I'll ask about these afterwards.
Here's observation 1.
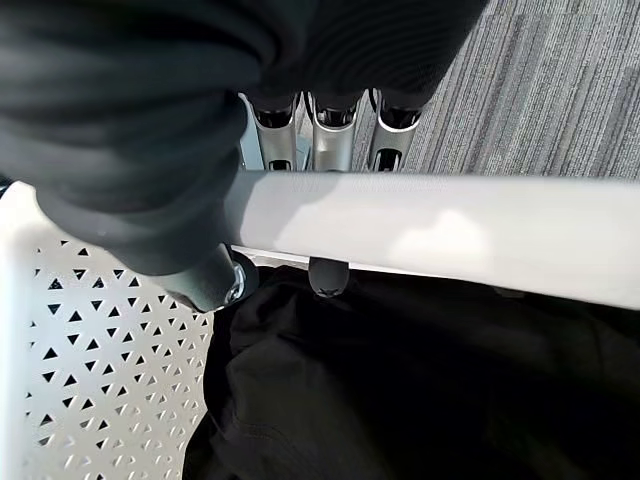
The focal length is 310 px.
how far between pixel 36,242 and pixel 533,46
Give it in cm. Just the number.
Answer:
68.8
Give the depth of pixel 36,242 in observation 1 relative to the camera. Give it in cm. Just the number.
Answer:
11.0
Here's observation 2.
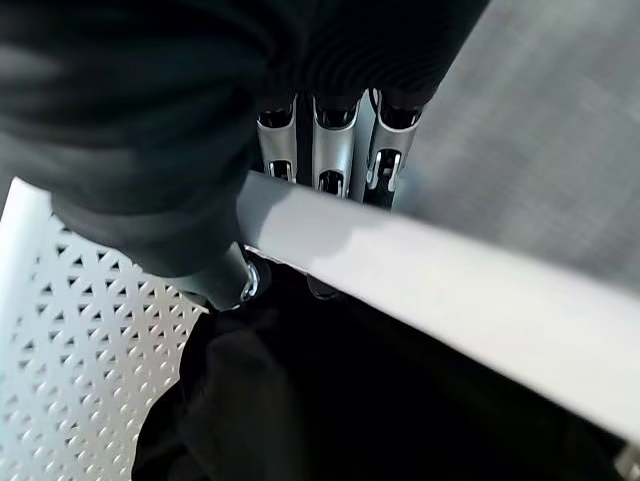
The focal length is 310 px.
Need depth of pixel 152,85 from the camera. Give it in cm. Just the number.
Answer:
6.0
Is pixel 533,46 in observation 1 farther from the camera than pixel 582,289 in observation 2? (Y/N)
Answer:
Y
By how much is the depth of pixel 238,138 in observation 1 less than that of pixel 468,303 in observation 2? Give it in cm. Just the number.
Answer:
2.0
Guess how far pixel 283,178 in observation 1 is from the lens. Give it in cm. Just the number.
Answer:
8.8
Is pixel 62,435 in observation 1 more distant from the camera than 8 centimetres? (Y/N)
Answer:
Y
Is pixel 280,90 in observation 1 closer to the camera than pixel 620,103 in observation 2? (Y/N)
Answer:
Y
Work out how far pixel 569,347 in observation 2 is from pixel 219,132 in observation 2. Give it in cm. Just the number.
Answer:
9.7
